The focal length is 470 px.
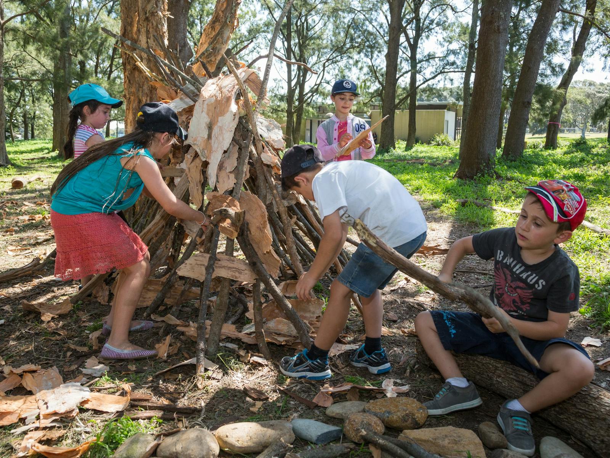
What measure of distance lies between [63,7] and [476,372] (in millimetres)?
16542

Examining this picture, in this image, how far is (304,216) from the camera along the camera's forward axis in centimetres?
375

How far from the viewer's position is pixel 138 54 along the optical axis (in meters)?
4.01

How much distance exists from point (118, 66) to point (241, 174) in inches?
1030

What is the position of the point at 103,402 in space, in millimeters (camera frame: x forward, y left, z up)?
(2277, 979, -843)

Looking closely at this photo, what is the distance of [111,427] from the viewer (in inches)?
79.4

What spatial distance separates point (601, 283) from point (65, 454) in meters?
3.71

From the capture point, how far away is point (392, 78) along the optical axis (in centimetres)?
1762

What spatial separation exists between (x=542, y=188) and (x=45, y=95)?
36.8 m

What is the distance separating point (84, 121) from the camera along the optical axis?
3.46 metres

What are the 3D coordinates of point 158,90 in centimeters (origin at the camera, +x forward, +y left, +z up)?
(375, 118, 111)

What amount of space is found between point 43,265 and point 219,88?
250cm

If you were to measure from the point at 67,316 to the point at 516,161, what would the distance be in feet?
36.8

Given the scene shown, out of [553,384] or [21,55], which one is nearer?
[553,384]

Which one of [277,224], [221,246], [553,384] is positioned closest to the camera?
[553,384]

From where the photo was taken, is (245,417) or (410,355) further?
(410,355)

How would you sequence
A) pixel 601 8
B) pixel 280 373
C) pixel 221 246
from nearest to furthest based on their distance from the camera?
pixel 280 373, pixel 221 246, pixel 601 8

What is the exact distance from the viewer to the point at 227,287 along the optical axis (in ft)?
9.57

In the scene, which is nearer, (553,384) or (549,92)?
(553,384)

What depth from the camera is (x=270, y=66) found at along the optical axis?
346 cm

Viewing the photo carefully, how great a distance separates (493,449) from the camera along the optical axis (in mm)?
2002

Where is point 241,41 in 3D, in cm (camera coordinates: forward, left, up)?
(2523, 344, 1010)

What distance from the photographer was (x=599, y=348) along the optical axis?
285 centimetres
